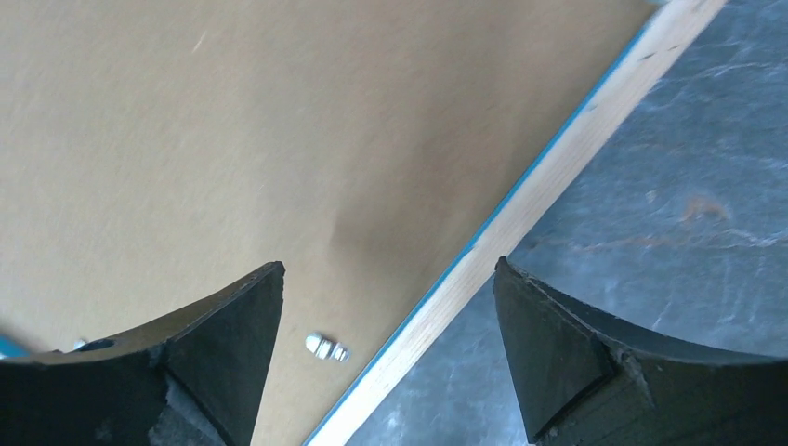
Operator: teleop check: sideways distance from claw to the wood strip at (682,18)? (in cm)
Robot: Right: 11.1 cm
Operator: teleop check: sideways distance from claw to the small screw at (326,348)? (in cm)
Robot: Left: 3.1 cm
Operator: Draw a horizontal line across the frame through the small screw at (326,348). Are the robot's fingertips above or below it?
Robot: Above
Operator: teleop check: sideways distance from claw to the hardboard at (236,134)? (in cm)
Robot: Left: 6.9 cm
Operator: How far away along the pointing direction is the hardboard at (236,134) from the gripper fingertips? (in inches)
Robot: 2.6 in
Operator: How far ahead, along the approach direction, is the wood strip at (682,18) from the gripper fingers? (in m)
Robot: 0.073 m
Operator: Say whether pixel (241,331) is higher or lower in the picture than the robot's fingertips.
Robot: Lower
